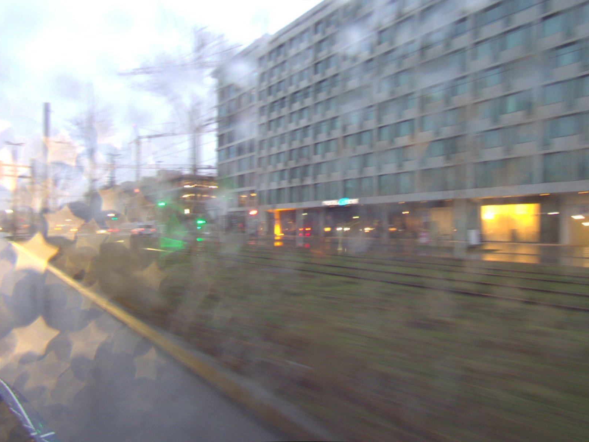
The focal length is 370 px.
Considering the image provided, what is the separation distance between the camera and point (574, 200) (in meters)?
29.8

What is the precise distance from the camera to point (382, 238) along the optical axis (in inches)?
1771

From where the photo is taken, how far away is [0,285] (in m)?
9.51

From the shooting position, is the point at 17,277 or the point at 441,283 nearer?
the point at 441,283

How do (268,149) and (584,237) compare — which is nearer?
(584,237)

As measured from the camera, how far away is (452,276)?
927cm

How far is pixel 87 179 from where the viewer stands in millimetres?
15257

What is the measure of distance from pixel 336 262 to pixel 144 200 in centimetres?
3832

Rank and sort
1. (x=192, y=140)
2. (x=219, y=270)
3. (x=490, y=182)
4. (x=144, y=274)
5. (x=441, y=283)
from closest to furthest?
(x=192, y=140) → (x=441, y=283) → (x=144, y=274) → (x=219, y=270) → (x=490, y=182)

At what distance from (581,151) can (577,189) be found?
9.56 feet

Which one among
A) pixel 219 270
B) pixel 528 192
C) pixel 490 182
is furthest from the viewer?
pixel 490 182

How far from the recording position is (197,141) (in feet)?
24.9

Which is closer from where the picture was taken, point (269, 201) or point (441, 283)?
point (441, 283)

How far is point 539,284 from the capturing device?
25.2 feet

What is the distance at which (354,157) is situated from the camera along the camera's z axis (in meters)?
46.5

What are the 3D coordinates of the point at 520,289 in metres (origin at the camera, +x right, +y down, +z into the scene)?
(4.52, 1.33, 7.16)

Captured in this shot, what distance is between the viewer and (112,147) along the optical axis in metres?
16.1

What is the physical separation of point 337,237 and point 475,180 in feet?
69.2

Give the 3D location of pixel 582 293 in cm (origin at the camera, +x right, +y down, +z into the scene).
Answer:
(542, 133, 671)

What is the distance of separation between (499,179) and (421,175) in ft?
27.2

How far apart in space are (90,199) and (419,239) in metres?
32.4

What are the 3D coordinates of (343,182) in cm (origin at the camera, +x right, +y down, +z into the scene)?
(649, -487, 4810)

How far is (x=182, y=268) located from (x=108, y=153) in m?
7.53
